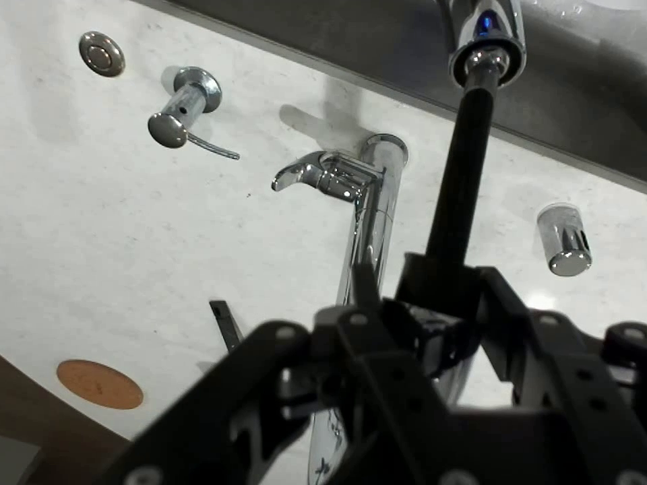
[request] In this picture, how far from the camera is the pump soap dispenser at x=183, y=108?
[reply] 0.473 metres
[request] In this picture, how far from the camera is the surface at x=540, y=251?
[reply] 0.582 metres
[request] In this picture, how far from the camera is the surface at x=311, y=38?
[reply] 0.504 metres
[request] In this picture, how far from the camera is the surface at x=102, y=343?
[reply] 0.947 metres
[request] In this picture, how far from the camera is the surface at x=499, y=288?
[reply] 0.146 metres
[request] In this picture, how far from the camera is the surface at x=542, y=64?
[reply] 0.599 metres
